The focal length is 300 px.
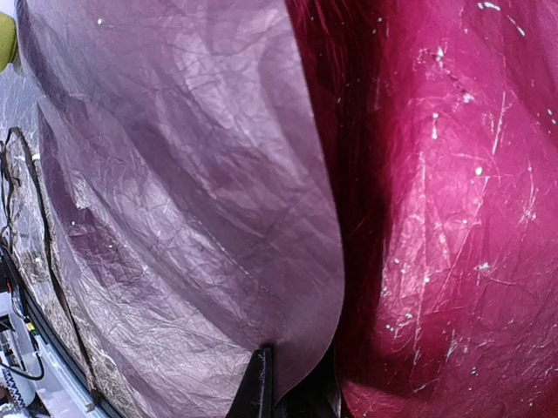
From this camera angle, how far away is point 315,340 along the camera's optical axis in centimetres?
8.9

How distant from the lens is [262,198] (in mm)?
100

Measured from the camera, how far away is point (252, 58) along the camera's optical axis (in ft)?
0.311

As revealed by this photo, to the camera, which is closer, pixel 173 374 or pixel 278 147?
pixel 278 147

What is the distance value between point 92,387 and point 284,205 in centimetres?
27.7

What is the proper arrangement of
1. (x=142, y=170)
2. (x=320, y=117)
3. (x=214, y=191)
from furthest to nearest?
(x=142, y=170) > (x=214, y=191) > (x=320, y=117)

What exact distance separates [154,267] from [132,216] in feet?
0.097

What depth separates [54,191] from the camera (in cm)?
19.9

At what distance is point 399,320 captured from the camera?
7.8 centimetres

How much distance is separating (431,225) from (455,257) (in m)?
0.011

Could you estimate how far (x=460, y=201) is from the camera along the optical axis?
67 millimetres

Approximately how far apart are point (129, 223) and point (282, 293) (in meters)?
0.096

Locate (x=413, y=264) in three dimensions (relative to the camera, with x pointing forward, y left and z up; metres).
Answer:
(0.075, -0.040, -0.015)

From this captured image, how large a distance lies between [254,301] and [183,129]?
0.242 feet

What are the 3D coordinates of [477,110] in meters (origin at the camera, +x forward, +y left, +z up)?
(0.062, -0.054, 0.026)

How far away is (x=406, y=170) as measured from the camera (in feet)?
0.243

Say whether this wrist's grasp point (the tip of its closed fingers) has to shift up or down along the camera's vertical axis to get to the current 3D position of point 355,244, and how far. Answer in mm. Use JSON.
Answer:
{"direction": "up", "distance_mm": 42}

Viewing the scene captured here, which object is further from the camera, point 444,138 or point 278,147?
point 278,147

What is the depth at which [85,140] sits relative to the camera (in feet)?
0.557

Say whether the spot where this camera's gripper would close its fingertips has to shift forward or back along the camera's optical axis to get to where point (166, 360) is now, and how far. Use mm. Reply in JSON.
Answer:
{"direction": "forward", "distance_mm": 53}

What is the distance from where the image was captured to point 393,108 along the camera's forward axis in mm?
74

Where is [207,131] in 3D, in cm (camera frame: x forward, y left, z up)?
(10.8, 2.4, 3.0)

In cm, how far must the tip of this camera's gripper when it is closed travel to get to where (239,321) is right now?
2.5

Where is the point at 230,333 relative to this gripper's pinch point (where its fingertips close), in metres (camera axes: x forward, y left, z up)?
(0.026, 0.018, -0.001)

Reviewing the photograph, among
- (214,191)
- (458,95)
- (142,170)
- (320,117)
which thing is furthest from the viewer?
(142,170)

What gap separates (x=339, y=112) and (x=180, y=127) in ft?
0.218

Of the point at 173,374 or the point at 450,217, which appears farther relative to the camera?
the point at 173,374
